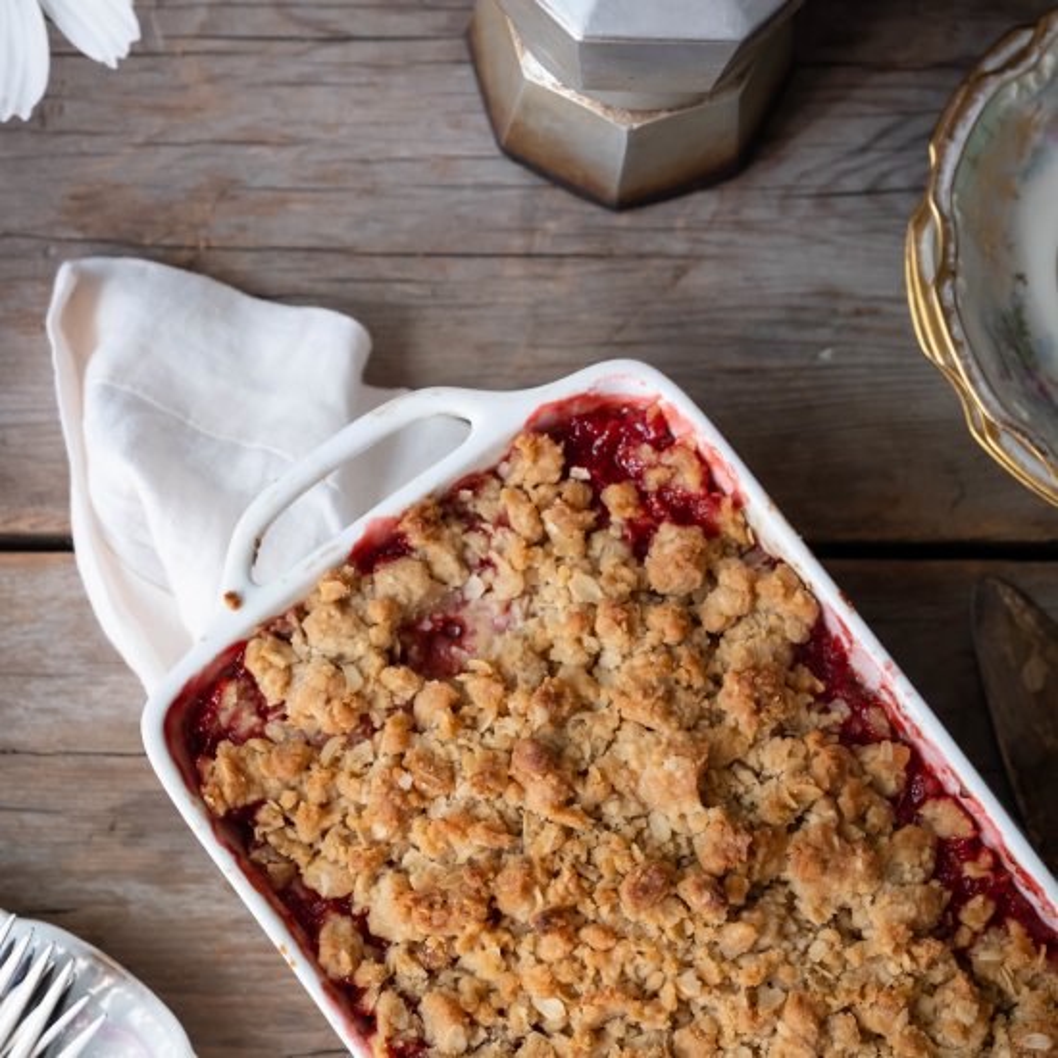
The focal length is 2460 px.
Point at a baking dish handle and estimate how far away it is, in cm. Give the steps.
Location: (349, 451)
Opposite edges: (226, 558), (518, 393)
Span in the image = sqrt((518 - 226)**2 + (558 - 393)**2) = 335 px
True span ~ 10.8 cm
Depth = focal length * true span / span in the image = 2460 * 10.8 / 335 = 79.3 cm
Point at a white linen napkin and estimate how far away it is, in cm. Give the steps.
Location: (202, 439)
Opposite edges: (145, 685), (237, 293)
Span in the image = sqrt((237 - 145)**2 + (685 - 293)**2) = 403 px
True span ~ 14.3 cm
Depth = focal length * true span / span in the image = 2460 * 14.3 / 403 = 87.3 cm
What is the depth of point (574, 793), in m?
0.778
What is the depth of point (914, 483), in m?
0.898
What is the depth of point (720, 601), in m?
0.788
